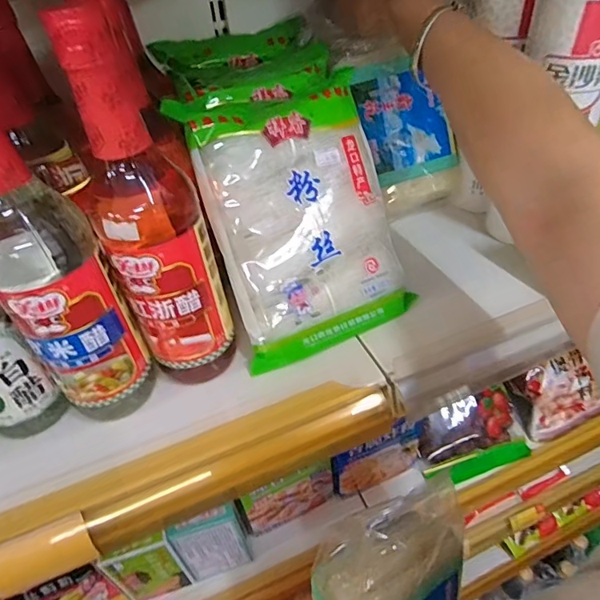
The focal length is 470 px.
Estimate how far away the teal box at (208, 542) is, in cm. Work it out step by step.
Edge pixels: (177, 556), (244, 530)
Physical size ≈ 7.5 cm
Size in pixels = √((244 − 177)² + (556 − 530)²) = 72 px
Distance from the camera = focal length × physical size / size in pixels = 470 × 7.5 / 72 = 49.0 cm
